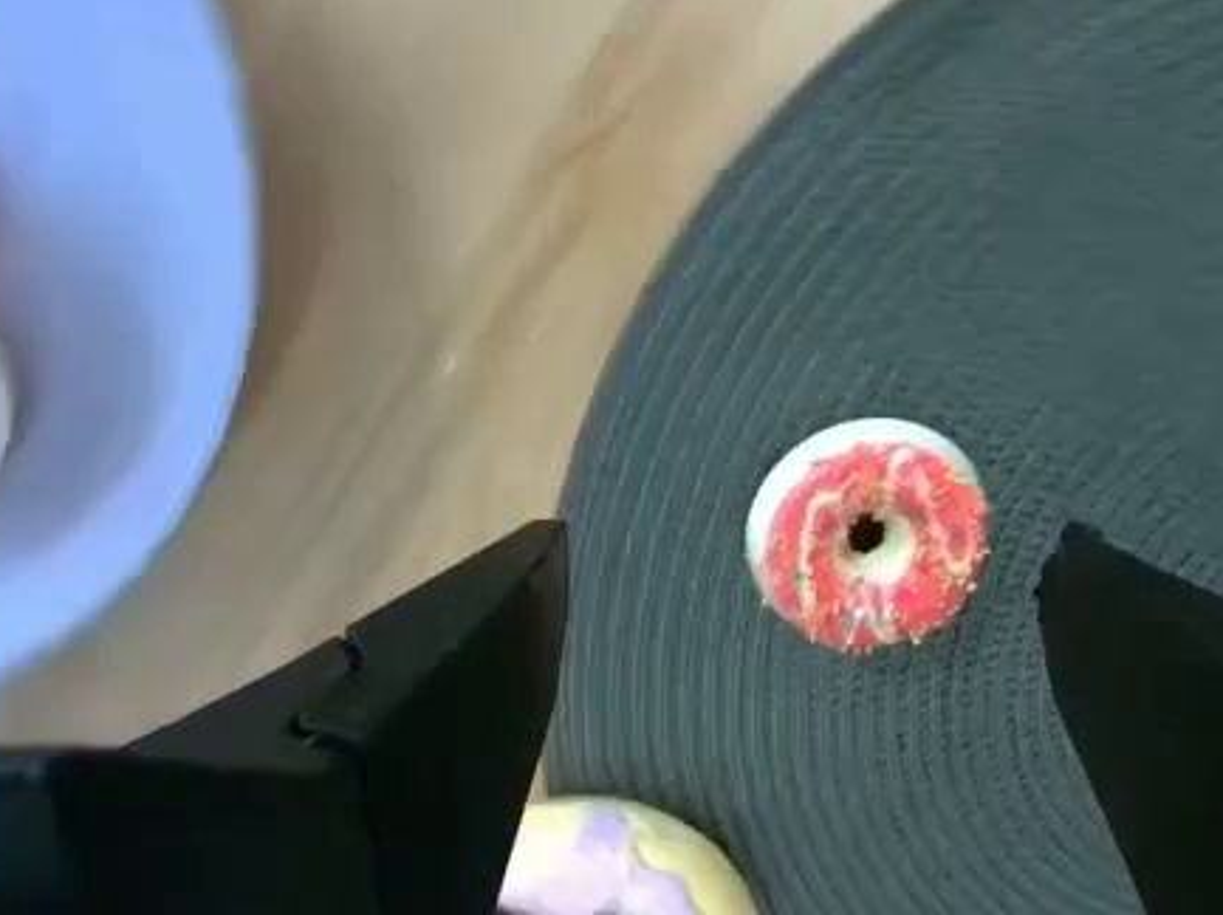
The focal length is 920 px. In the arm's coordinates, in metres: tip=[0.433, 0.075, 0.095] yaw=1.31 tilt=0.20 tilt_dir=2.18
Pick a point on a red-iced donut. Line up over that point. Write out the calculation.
Red-iced donut: at (868, 535)
Going straight down, the gripper lands at: (732, 428)
Error right in the image ≈ 0.025 m
Error up in the image ≈ -0.019 m
Image right, in the arm's axes = (cos(yaw), sin(yaw)) = (cos(1.31), sin(1.31)) = (0.258, 0.966)
Image up, in the arm's axes = (-sin(yaw), cos(yaw)) = (-0.966, 0.258)
Move = error right × image right + error up × image up = 0.025 × (0.258, 0.966) + (-0.019) × (-0.966, 0.258) = (0.025, 0.019) m
Goal = tip + move = (0.433, 0.075) + (0.025, 0.019) = (0.458, 0.094) m
Distance to move = √(0.025² + 0.019²) = 0.031 m
Already lined up (within 0.02 m)? 0.031 ≥ 0.02, so no
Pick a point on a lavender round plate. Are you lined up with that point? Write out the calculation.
Lavender round plate: at (94, 323)
Going straight down, the gripper lands at: (732, 428)
Error right in the image ≈ -0.117 m
Error up in the image ≈ 0.025 m
Image right, in the arm's axes = (cos(yaw), sin(yaw)) = (cos(1.31), sin(1.31)) = (0.258, 0.966)
Image up, in the arm's axes = (-sin(yaw), cos(yaw)) = (-0.966, 0.258)
Move = error right × image right + error up × image up = -0.117 × (0.258, 0.966) + 0.025 × (-0.966, 0.258) = (-0.054, -0.107) m
Goal = tip + move = (0.433, 0.075) + (-0.054, -0.107) = (0.379, -0.032) m
Distance to move = √((-0.054)² + (-0.107)²) = 0.120 m
Lined up (within 0.02 m)? 0.120 ≥ 0.02, so no
